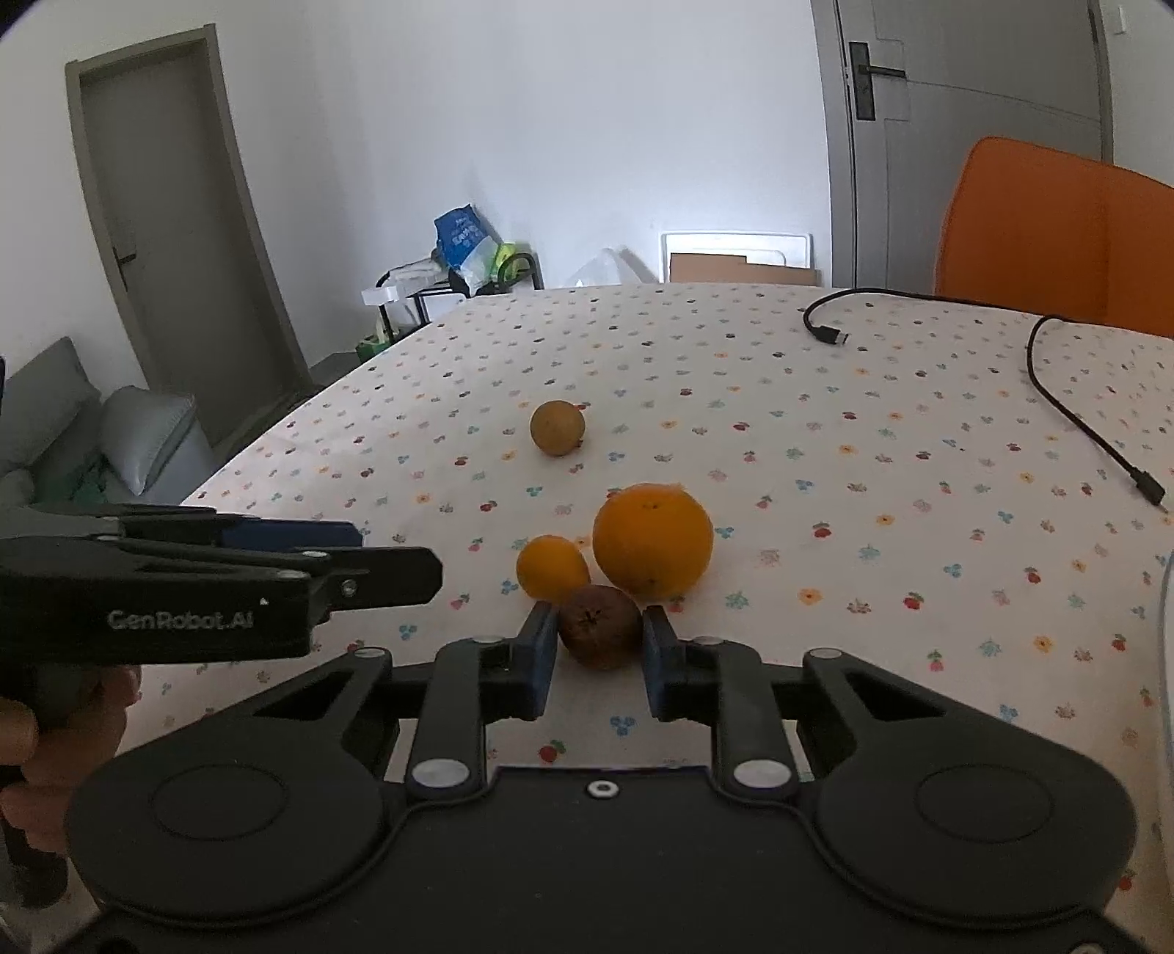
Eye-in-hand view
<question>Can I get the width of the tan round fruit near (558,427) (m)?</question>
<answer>0.026</answer>
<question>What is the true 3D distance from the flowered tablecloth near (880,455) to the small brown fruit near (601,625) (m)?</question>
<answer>0.156</answer>
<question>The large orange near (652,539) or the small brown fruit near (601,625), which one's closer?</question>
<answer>small brown fruit</answer>
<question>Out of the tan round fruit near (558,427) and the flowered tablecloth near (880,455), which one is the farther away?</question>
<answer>tan round fruit</answer>
